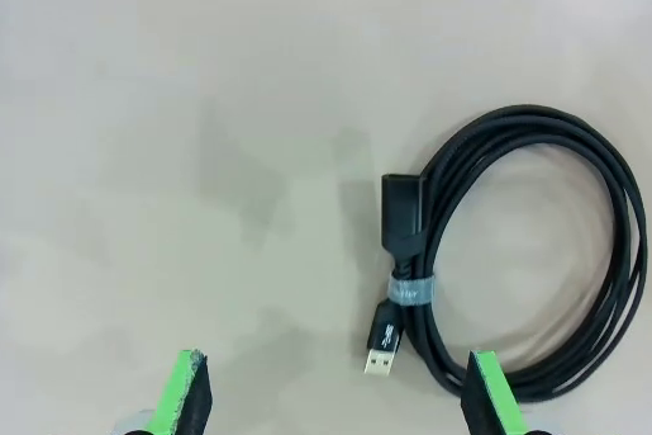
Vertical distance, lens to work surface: 19 cm
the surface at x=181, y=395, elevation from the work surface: 8 cm
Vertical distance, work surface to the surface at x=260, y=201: 0 cm
